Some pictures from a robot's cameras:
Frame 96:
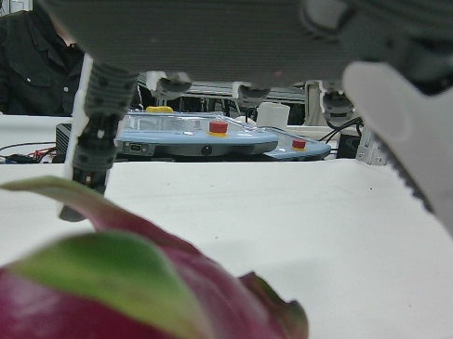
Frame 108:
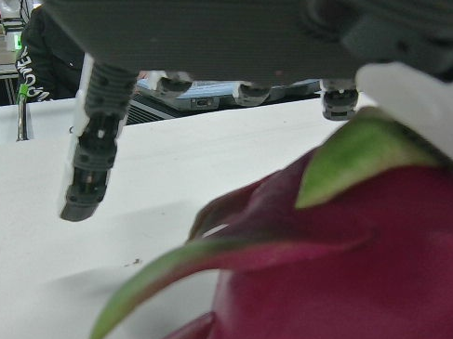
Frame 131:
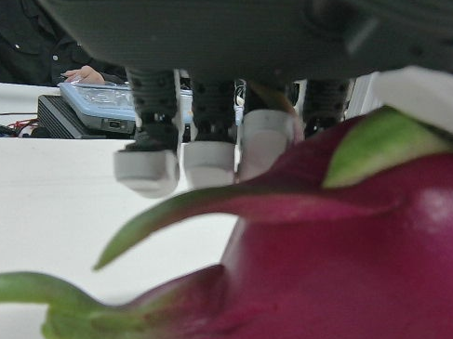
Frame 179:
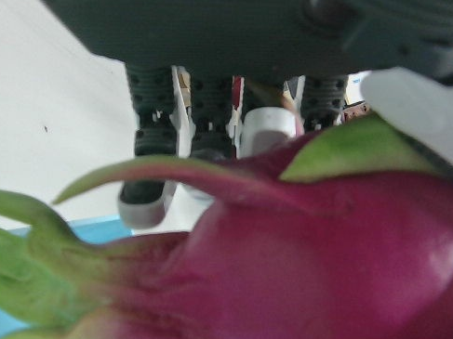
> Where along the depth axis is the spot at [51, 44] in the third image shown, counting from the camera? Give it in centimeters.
131.3 cm
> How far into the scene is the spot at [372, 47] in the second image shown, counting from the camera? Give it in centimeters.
7.9 cm
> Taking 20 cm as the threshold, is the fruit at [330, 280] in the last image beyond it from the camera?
no
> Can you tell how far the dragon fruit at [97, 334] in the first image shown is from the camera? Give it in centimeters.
9.7 cm
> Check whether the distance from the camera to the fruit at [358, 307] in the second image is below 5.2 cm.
no
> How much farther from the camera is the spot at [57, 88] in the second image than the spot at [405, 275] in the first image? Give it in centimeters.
104.0 cm
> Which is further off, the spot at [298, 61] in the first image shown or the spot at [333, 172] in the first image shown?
the spot at [333, 172] in the first image shown
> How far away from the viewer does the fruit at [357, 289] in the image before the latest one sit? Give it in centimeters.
8.5 cm
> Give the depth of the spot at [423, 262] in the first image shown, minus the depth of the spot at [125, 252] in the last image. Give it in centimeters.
25.1 cm
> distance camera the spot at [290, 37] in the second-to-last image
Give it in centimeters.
8.5 cm
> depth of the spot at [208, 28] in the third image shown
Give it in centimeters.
8.3 cm
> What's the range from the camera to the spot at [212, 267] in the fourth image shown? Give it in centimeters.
9.8 cm
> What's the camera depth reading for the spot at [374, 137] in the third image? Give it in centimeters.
8.9 cm
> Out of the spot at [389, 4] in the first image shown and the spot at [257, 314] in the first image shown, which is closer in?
the spot at [389, 4] in the first image shown
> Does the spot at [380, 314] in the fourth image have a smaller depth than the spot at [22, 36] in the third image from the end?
yes
